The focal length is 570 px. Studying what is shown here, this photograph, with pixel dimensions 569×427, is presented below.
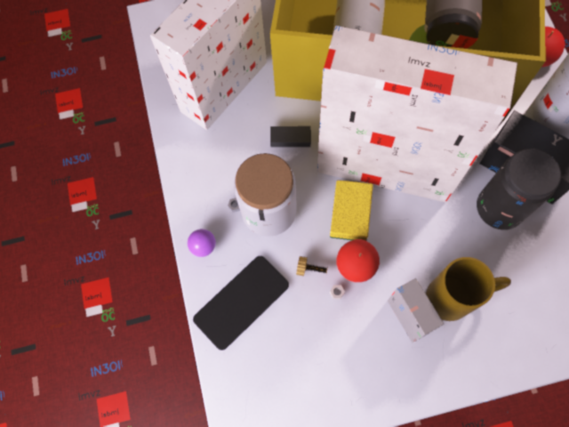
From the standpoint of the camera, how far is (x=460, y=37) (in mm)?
854

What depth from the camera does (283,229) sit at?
87.2 cm

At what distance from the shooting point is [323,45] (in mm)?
819

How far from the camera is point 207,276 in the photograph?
87.0 cm

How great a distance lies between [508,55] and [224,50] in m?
0.399

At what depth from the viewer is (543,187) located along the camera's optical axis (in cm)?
75.1

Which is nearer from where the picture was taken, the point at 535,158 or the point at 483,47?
the point at 535,158

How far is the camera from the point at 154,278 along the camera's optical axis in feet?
5.091

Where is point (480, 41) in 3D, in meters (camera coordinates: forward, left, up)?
(0.990, -0.339, 0.297)

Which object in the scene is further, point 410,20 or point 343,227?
point 410,20

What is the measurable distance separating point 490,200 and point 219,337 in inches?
17.30

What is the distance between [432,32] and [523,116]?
184 millimetres

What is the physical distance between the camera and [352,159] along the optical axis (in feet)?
2.766

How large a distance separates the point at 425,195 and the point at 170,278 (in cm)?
86.8

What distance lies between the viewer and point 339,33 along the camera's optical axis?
2.158ft

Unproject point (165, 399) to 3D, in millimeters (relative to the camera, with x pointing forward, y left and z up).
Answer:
(1448, 299, -469)

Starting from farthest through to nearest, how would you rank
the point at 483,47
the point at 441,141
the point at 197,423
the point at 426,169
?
the point at 197,423
the point at 483,47
the point at 426,169
the point at 441,141

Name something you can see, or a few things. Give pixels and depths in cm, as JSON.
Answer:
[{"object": "ball", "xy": [201, 243], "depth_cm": 84.4}, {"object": "block", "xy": [290, 136], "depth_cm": 92.4}, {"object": "box", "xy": [407, 111], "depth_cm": 68.1}]
